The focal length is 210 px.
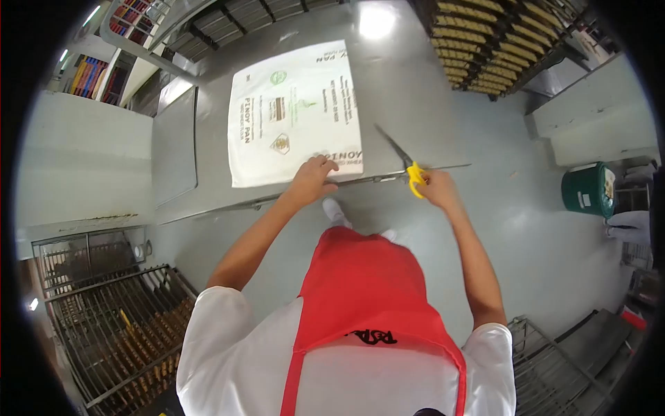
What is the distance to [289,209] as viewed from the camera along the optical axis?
16.93 inches

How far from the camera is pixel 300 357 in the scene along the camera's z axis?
182mm

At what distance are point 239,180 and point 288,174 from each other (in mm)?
171

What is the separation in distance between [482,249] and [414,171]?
0.250 m

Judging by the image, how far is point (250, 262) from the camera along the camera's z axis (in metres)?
0.386

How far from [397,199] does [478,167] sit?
2.241 ft

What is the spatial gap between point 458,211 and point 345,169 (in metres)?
0.296

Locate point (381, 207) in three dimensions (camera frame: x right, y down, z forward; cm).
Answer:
(24.9, -8.6, 138.7)

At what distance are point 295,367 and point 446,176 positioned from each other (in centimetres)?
44.8

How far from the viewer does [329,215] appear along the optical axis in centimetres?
147.7

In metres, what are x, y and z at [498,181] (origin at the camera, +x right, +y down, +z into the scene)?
(1.181, -0.299, 1.293)

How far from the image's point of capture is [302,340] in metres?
0.201

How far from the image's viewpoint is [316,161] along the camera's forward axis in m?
0.486

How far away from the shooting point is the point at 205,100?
0.615 meters

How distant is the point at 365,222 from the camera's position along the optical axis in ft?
4.544

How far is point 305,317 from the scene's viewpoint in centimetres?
23.8

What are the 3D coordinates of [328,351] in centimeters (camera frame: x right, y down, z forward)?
(-1.6, 13.8, 19.3)
